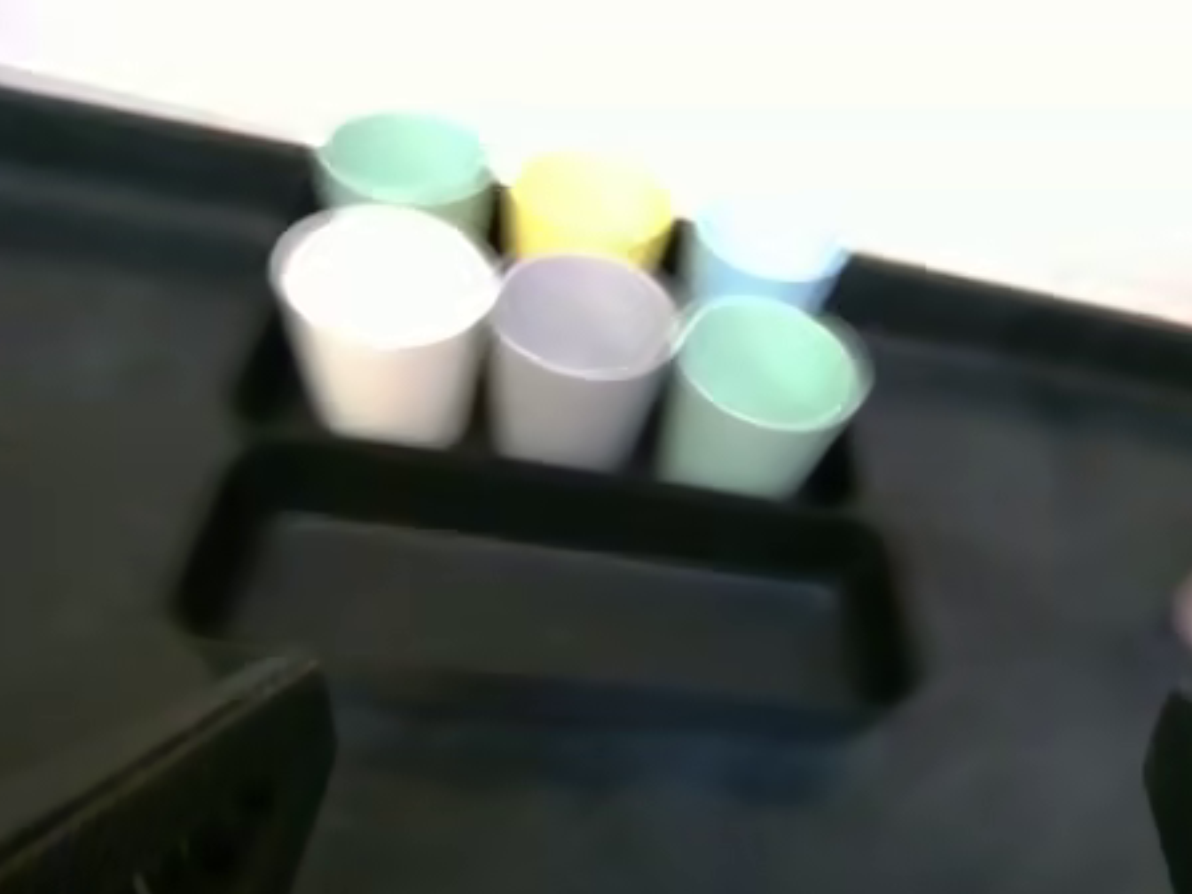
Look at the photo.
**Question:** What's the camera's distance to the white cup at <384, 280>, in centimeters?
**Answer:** The white cup at <384, 280> appears at a camera distance of 34.6 cm.

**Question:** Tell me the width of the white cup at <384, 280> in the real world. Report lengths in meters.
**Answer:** The estimated width of the white cup at <384, 280> is 0.069 m.

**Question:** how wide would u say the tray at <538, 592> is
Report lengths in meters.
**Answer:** The physical width of the tray at <538, 592> comes out to 0.096 m.

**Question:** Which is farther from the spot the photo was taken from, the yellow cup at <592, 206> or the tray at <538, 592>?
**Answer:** Out of the yellow cup at <592, 206> and the tray at <538, 592>, the one further from the camera is the yellow cup.

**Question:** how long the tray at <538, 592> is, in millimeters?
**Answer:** End to end, the tray at <538, 592> spans about 265 mm.

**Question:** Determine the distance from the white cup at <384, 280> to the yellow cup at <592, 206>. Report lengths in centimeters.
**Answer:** The distance from the white cup at <384, 280> to the yellow cup at <592, 206> is 11.4 cm.

